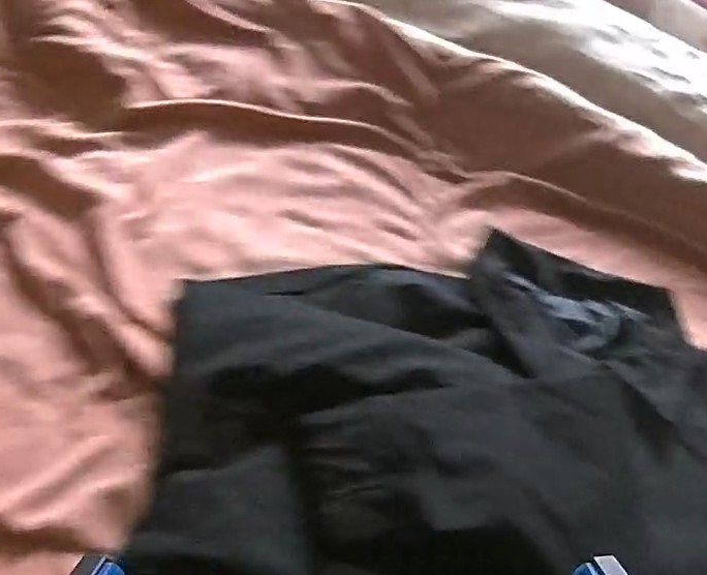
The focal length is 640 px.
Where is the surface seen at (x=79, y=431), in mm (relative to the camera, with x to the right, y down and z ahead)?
(-132, 66, 279)

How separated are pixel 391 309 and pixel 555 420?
127 mm

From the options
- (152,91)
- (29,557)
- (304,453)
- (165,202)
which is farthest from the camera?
(152,91)

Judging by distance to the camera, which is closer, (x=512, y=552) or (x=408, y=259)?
(x=512, y=552)

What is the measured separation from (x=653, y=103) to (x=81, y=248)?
0.743 metres

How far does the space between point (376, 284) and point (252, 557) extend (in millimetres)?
204

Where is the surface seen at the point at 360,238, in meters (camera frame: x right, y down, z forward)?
(0.005, -0.036, 0.468)

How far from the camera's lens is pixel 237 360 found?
0.307 m

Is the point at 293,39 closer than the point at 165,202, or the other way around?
the point at 165,202

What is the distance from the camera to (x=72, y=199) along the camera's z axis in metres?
0.396

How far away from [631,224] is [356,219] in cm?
29.7

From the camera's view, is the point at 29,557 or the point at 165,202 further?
the point at 165,202

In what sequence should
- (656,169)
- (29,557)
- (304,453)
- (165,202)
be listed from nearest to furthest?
(29,557), (304,453), (165,202), (656,169)

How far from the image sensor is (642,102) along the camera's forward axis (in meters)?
0.778

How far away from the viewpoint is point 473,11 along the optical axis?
802 mm

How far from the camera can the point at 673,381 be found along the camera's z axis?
0.412 meters

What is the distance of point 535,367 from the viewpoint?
1.235 feet

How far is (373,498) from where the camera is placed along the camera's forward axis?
25.6cm

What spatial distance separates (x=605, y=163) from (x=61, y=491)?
56.3cm

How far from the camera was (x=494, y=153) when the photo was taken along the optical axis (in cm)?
59.5

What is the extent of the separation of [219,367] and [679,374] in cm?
32.5

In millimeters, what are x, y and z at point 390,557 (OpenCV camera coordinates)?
(15, 108, 240)

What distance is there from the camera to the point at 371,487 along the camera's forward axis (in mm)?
261
